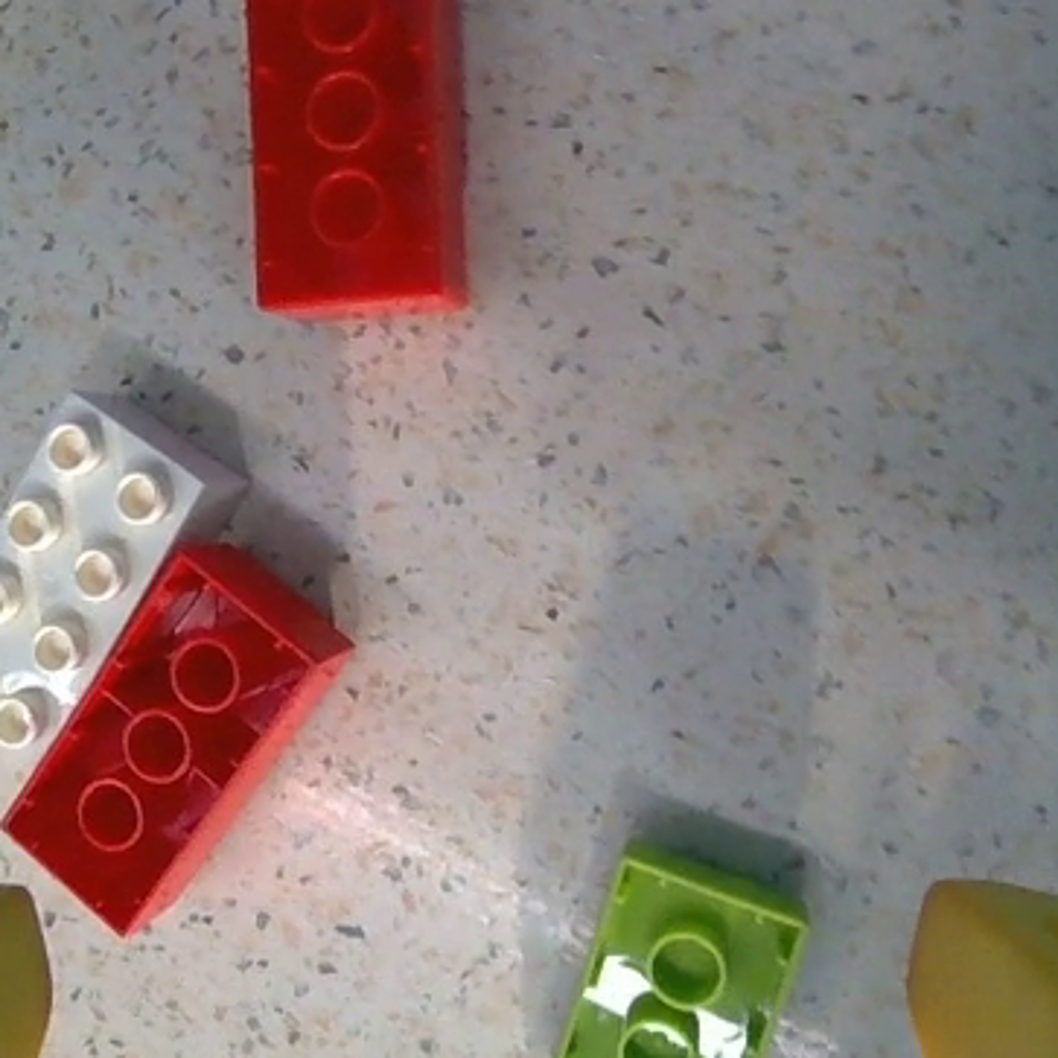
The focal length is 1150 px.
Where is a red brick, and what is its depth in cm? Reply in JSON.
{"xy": [354, 109], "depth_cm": 18.6}
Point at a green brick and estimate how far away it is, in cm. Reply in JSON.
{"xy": [660, 1027], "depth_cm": 18.6}
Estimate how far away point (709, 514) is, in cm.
19.4
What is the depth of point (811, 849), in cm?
19.2
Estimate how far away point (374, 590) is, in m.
0.210
